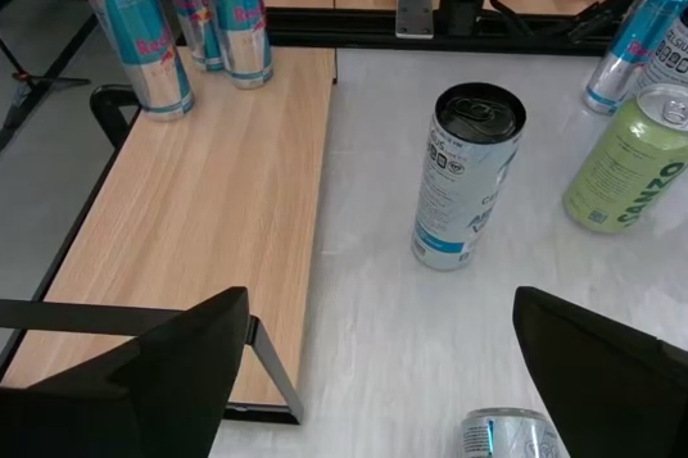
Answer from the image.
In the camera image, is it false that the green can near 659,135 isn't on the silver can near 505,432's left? no
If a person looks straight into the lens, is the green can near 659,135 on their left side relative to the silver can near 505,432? yes
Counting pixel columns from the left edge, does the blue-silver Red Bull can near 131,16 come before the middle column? yes
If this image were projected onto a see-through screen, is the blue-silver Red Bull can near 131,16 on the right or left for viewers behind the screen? right
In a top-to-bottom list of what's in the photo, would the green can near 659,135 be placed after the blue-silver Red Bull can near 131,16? yes
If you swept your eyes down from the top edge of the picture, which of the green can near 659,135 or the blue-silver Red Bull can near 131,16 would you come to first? the blue-silver Red Bull can
